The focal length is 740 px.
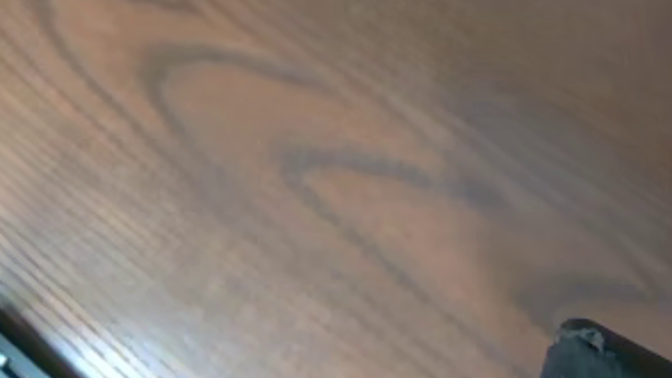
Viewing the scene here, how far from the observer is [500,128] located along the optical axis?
414mm

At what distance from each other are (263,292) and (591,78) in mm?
207

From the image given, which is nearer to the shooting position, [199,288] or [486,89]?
[199,288]

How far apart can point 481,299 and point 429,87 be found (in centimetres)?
11.3

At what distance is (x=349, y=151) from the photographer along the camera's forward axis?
0.408 m

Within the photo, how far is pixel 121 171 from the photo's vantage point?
401mm

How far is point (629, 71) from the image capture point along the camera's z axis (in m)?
0.423

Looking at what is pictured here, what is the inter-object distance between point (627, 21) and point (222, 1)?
8.68 inches

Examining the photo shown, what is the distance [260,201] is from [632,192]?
185mm

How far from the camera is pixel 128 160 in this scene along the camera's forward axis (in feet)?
1.320

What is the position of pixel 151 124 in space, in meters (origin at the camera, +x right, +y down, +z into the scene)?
(-0.104, -0.036, 0.407)

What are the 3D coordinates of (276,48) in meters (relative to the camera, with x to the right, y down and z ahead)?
(-0.034, -0.080, 0.420)

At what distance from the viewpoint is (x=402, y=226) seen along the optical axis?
401 millimetres

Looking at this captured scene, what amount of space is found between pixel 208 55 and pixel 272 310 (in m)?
0.147

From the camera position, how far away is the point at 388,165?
0.407 metres

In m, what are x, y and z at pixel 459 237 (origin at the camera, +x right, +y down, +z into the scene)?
(0.060, 0.024, 0.400)

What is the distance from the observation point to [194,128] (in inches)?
16.05

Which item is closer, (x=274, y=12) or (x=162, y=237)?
(x=162, y=237)

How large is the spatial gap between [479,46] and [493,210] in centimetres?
9.1

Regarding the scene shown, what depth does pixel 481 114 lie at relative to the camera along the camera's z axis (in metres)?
0.415

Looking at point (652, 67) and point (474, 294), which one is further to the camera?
point (652, 67)
